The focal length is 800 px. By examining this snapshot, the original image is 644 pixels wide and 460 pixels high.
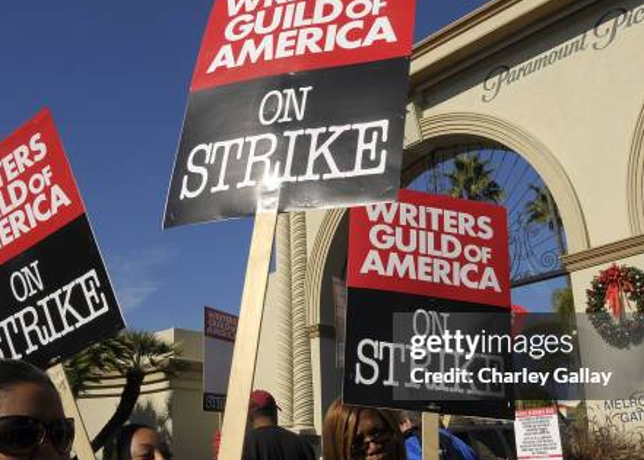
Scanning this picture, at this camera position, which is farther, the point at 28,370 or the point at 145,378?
the point at 145,378

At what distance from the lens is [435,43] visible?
1632cm

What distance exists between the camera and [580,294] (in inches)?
521

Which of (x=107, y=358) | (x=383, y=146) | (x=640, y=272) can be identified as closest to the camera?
(x=383, y=146)

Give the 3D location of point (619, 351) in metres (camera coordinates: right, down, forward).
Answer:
(4.58, 1.86, 12.38)

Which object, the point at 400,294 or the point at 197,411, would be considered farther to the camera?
the point at 197,411

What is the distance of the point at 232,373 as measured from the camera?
2514 millimetres

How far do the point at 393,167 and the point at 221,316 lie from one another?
23.8 ft

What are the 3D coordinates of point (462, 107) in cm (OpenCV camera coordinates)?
(276, -241, 1596)

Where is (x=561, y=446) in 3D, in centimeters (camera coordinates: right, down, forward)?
(298, 269, 999)

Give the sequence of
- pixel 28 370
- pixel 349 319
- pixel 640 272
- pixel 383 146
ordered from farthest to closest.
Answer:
1. pixel 640 272
2. pixel 349 319
3. pixel 383 146
4. pixel 28 370

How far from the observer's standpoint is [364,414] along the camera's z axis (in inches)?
125

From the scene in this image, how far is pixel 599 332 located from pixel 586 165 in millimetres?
2847

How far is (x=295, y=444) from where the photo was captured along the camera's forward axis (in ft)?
16.5

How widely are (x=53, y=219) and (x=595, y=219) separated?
37.2 ft

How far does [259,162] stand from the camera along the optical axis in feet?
9.81

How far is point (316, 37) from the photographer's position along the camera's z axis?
3186 mm

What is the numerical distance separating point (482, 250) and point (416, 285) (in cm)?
45

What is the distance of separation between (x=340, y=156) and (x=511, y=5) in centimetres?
1311

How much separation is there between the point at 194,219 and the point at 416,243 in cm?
151

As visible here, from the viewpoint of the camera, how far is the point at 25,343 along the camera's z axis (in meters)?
3.29

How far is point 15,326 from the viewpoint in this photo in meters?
3.34

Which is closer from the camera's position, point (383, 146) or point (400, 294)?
point (383, 146)
